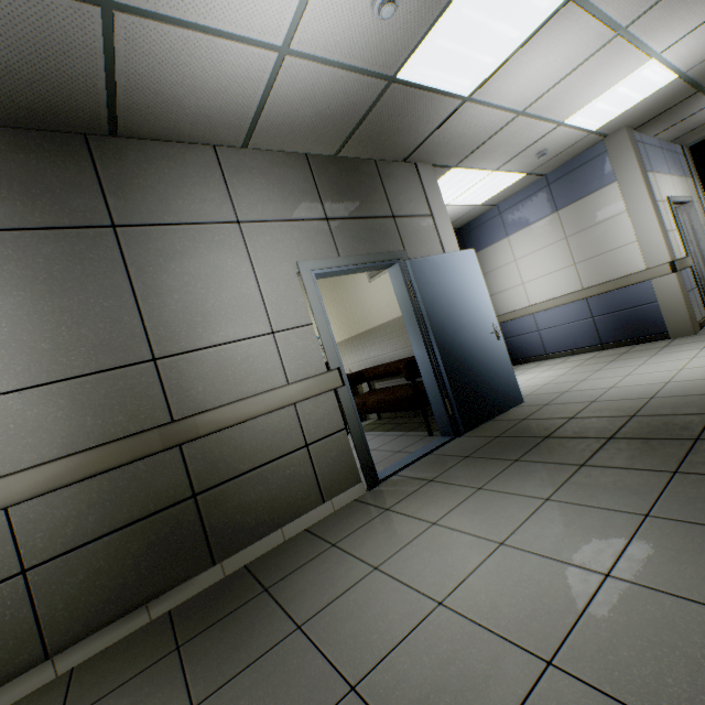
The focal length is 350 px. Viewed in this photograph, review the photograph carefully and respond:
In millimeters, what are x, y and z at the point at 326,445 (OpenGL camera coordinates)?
(-227, -815, -3088)

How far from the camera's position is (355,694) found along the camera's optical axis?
129cm

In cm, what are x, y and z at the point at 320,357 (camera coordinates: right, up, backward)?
(-30, -5, -322)

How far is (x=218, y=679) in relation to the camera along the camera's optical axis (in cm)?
157

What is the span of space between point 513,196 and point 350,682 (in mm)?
7654

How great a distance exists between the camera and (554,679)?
3.72 ft

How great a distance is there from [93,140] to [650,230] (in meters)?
6.99

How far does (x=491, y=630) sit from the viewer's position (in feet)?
4.53

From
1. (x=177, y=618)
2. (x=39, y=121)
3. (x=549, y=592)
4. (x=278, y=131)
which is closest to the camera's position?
(x=549, y=592)

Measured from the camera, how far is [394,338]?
18.5 ft

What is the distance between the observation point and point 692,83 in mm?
4652

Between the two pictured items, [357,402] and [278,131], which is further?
[357,402]

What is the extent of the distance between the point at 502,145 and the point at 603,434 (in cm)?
389

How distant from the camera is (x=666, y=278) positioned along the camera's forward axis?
5328 mm

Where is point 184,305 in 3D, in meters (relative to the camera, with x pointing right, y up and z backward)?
(-1.28, 0.36, -2.68)

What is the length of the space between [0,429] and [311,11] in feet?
10.2

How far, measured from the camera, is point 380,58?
8.79 ft

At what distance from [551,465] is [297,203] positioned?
3.12 meters

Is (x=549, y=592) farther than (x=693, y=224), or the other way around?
(x=693, y=224)

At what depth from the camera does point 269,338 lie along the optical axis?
118 inches

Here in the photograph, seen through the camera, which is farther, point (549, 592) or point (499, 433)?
point (499, 433)

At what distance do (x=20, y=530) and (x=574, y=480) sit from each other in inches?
131

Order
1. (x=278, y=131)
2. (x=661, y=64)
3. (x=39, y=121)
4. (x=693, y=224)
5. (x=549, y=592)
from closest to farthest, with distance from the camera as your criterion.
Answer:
(x=549, y=592)
(x=39, y=121)
(x=278, y=131)
(x=661, y=64)
(x=693, y=224)
